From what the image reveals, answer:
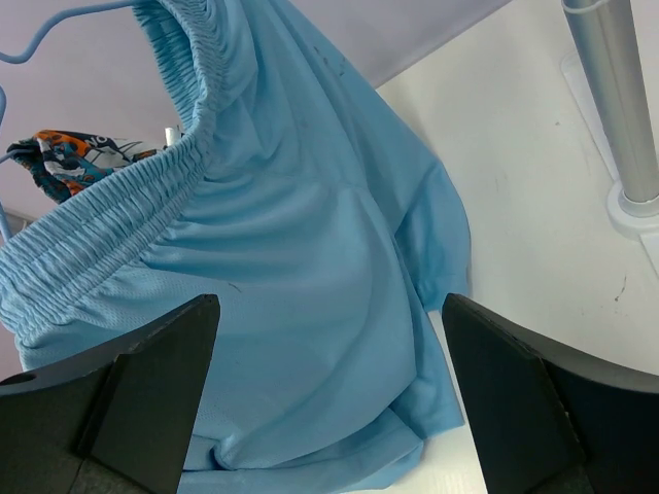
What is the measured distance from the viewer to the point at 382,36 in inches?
22.73

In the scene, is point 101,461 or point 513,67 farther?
point 513,67

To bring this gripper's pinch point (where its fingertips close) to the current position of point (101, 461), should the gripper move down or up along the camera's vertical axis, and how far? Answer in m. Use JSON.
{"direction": "down", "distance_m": 0.021}

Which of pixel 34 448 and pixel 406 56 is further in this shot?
pixel 406 56

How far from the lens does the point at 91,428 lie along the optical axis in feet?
0.238

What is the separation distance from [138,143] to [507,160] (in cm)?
47.0

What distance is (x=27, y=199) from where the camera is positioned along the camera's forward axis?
0.806 meters

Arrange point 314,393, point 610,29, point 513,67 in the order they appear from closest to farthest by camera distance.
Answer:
point 610,29, point 314,393, point 513,67

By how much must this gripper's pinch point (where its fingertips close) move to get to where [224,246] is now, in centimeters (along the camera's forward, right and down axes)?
(12.2, -7.1, -2.3)

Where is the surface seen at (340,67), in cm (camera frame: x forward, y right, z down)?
(39.6, 0.7, -18.2)

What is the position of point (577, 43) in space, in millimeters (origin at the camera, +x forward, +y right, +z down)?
(193, 118, -101)

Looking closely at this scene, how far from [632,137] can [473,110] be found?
27.5 centimetres

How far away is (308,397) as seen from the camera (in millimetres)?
320

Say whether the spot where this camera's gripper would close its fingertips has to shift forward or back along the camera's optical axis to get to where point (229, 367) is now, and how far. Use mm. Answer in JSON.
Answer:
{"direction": "forward", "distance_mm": 110}

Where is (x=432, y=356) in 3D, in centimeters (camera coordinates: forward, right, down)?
(41.6, 10.3, 10.9)

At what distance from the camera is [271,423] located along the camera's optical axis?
11.17 inches

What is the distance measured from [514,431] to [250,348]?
0.207 m

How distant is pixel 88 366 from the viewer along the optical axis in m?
0.081

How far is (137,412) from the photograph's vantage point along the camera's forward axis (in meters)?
0.089

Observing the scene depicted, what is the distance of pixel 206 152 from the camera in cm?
26.1

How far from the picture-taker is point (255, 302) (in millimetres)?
274

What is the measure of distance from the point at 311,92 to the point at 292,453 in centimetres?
29.2

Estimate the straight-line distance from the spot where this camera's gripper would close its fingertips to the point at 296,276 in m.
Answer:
0.162

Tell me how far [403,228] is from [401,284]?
0.085 m

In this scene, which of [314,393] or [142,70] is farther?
[142,70]

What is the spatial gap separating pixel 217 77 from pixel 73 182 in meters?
0.244

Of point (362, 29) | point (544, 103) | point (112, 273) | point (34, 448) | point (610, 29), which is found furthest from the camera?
point (362, 29)
